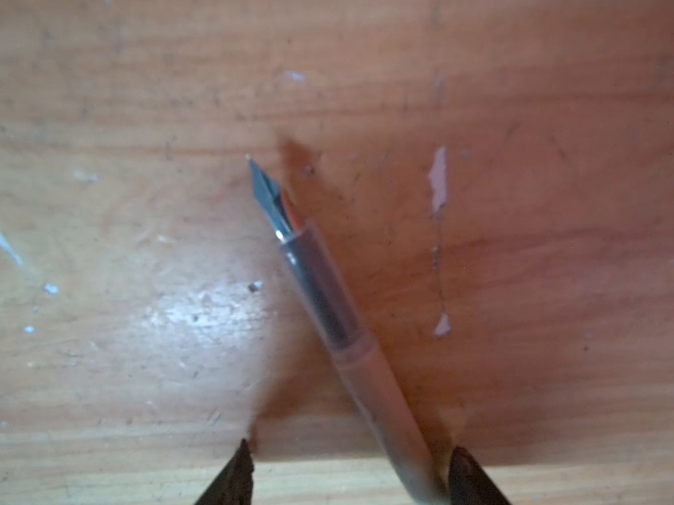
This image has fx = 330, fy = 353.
[request] alignment move for the tan pen seen at (350, 342)? [inches]
[reply] 0.0 in right / 1.5 in up
